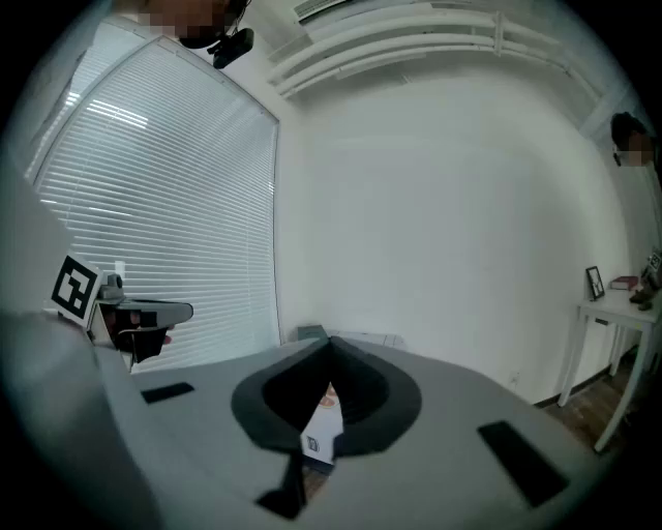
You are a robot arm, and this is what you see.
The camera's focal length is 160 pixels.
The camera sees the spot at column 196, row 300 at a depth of 0.488 meters.
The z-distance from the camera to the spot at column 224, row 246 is 0.625 meters.
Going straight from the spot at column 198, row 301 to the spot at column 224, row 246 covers 0.263 meters.
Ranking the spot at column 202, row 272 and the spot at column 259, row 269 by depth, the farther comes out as the spot at column 259, row 269.
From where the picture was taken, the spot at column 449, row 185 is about 0.705 meters away.
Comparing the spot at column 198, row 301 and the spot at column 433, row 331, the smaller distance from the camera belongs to the spot at column 198, row 301.
